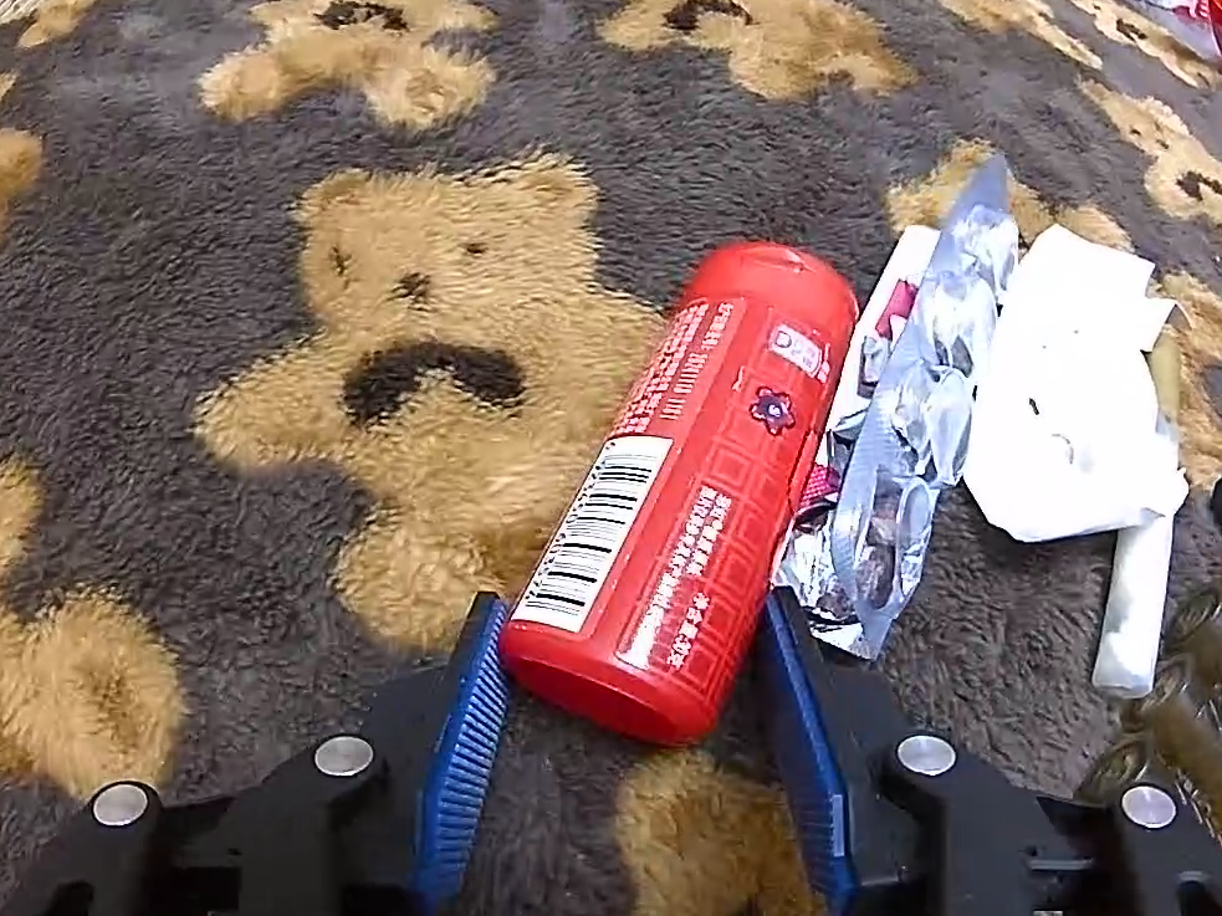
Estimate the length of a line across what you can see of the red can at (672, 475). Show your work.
Actual span ≈ 3.2 cm
Opposite edges: (603, 444), (788, 528)
Span in the image = √((788 − 603)² + (528 − 444)²) = 203 px
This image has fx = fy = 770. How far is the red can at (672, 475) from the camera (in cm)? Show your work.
Depth = focal length × actual span ÷ span in the image = 770 × 3.2 ÷ 203 = 12.1 cm
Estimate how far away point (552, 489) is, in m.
0.138
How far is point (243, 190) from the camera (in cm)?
17.2
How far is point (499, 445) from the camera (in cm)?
14.2
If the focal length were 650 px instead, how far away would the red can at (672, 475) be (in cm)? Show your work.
Depth = focal length × actual span ÷ span in the image = 650 × 3.2 ÷ 203 = 10.2 cm
